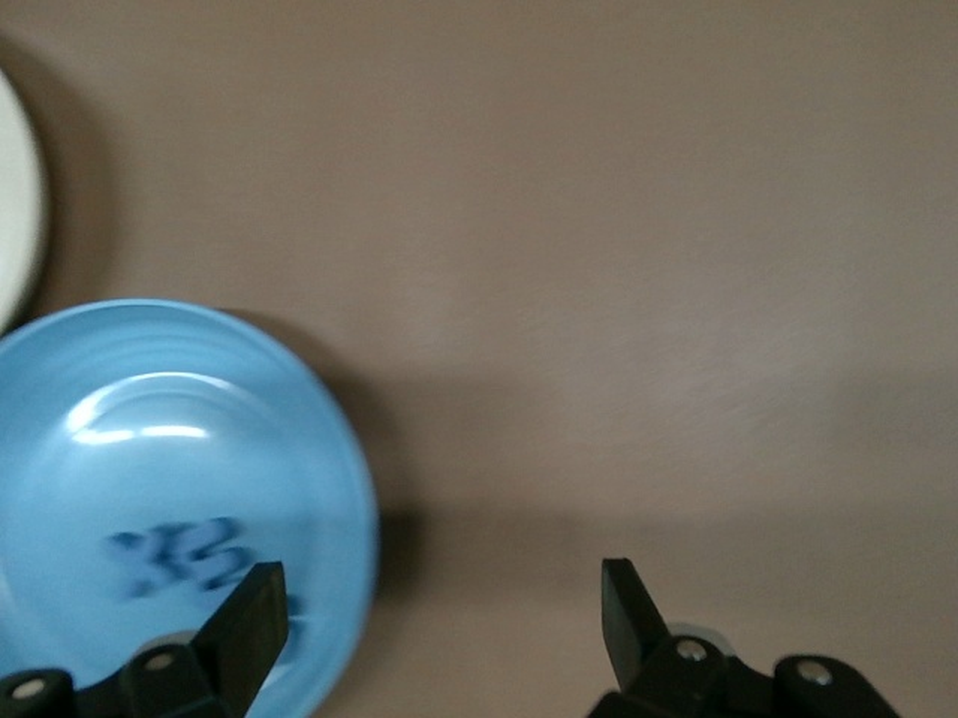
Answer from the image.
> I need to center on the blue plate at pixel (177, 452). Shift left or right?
Hmm, left.
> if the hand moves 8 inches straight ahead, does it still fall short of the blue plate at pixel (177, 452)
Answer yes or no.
no
